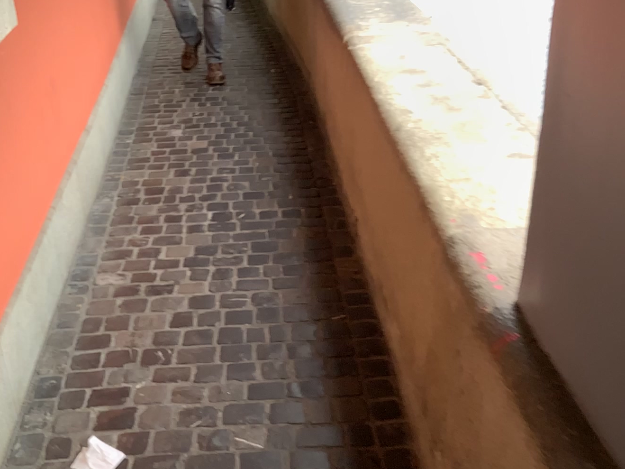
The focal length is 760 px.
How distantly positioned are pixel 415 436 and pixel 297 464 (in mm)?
306

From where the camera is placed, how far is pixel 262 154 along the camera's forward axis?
379 centimetres

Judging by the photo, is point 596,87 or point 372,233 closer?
point 596,87

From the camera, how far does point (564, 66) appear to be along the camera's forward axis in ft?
3.56

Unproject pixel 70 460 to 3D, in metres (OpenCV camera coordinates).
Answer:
(-0.62, 0.58, 1.90)

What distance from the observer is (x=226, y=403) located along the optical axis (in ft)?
6.88

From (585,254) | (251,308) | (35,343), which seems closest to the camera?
(585,254)

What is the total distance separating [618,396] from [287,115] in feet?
11.4

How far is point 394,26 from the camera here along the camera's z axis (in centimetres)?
326

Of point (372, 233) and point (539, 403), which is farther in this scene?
point (372, 233)

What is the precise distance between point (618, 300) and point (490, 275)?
0.48 m

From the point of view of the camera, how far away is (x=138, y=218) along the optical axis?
318 centimetres

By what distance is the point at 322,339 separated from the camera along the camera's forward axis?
237 centimetres

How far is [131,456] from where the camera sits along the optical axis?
1910 mm

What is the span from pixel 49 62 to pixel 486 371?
2.17m

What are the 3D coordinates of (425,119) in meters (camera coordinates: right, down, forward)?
(0.32, -0.33, 2.21)

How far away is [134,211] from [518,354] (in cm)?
232

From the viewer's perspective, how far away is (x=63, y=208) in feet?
9.40

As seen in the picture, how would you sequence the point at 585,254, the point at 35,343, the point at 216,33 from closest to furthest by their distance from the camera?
the point at 585,254, the point at 35,343, the point at 216,33

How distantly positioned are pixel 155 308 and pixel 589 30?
187 cm

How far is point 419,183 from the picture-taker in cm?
185

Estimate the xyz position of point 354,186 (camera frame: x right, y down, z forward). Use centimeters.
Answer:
(15, -17, 280)
